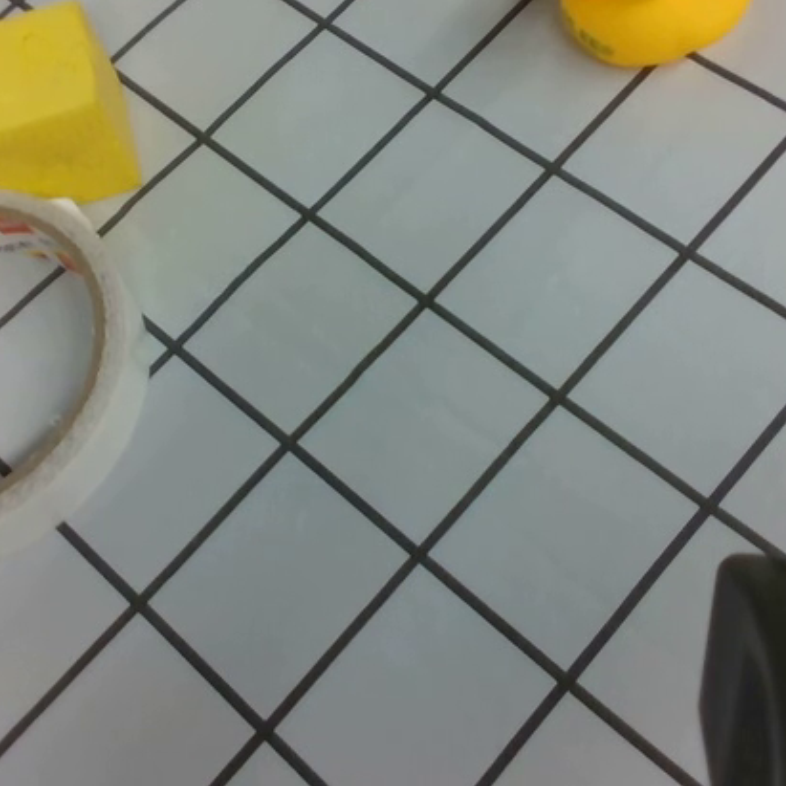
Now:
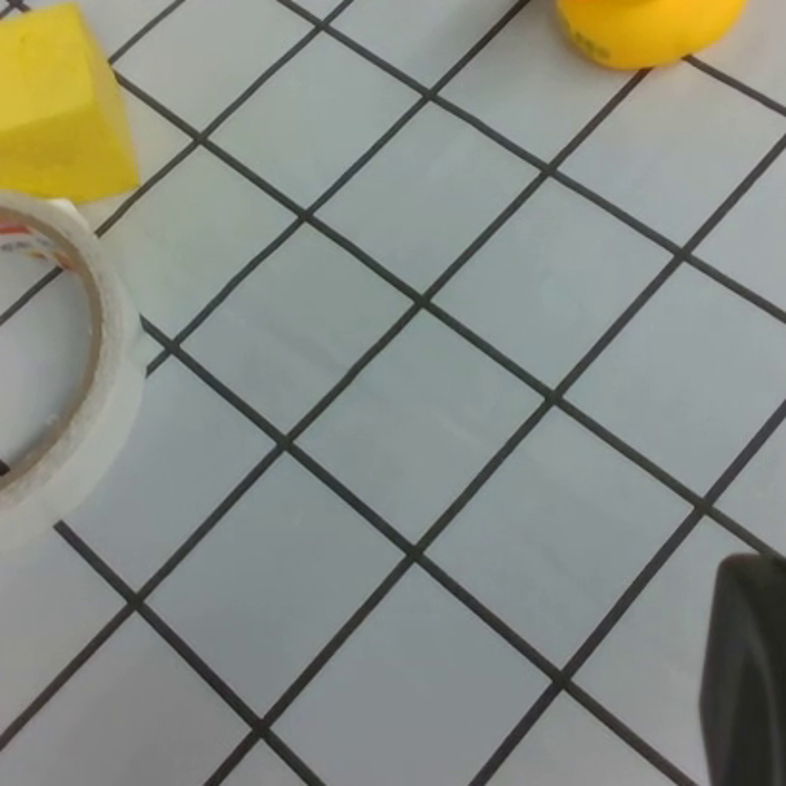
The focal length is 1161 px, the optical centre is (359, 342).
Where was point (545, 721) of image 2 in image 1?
[551, 723]
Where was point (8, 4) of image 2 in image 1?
[10, 3]
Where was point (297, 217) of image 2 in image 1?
[300, 216]
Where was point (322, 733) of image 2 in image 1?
[326, 736]
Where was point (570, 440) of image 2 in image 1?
[575, 440]
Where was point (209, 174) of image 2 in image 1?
[212, 173]
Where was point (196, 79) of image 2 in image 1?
[199, 78]
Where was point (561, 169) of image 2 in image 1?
[565, 167]
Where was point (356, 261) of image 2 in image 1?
[359, 260]
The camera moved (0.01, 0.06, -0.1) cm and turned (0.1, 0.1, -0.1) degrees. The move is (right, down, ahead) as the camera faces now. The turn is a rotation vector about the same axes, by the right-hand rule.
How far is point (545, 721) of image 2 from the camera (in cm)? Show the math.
Same point in image 1: (551, 723)
Lens distortion: small
Corrected for the turn = (551, 723) rotated by (-0.1, -0.1, 0.1) degrees = (548, 725)
Disparity in y = 725 - 721 = 4 px, too small to triangulate
Depth ≈ 22.8 cm
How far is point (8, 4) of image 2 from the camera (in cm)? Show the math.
Same point in image 1: (10, 3)
Lens distortion: small
Corrected for the turn = (10, 3) rotated by (-0.1, -0.1, 0.1) degrees = (9, 4)
Disparity in x = 9 - 8 = 1 px, too small to triangulate
Depth ≈ 33.9 cm
